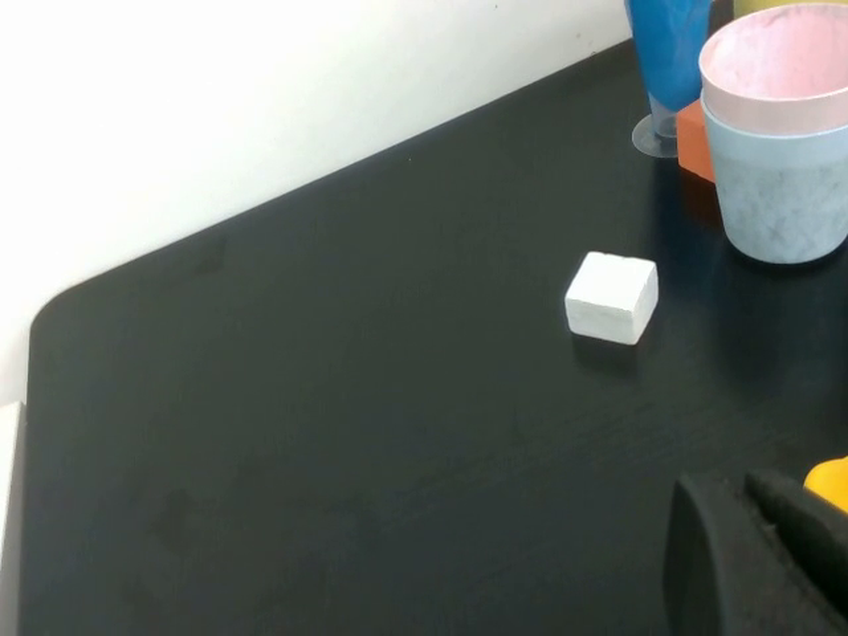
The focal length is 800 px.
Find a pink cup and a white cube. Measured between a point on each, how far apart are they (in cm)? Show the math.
Pink cup: pixel (775, 65), depth ≈ 38.7 cm
White cube: pixel (614, 292), depth ≈ 40.2 cm
Difference across the image ≈ 13.0 cm
Depth difference = 40.2 - 38.7 = 1.5 cm
Total distance = √(difference across the image² + depth difference²) = √(13.0² + 1.5²) = 13.1 cm
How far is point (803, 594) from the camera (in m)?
0.08
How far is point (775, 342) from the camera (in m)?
0.39
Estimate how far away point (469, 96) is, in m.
0.63
